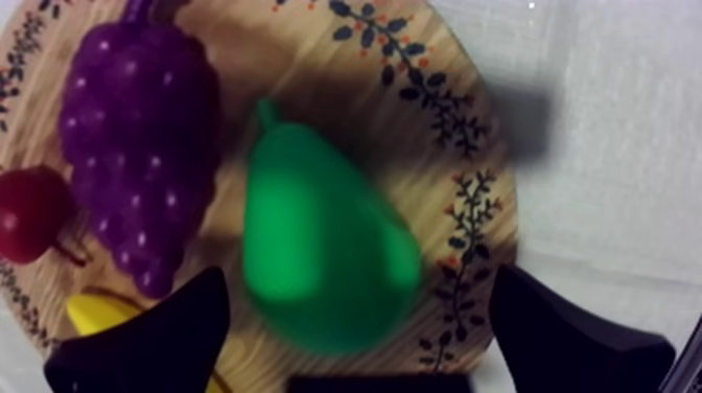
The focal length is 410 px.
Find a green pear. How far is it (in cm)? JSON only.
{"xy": [324, 252], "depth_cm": 12.2}
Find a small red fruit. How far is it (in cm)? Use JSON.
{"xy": [31, 213], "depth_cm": 15.6}
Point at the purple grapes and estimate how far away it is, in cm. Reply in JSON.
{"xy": [140, 157], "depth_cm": 12.8}
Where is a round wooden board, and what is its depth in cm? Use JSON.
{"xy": [313, 63], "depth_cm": 15.9}
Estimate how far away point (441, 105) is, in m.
0.155
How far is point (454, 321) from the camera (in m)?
0.182
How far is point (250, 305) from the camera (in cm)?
19.7
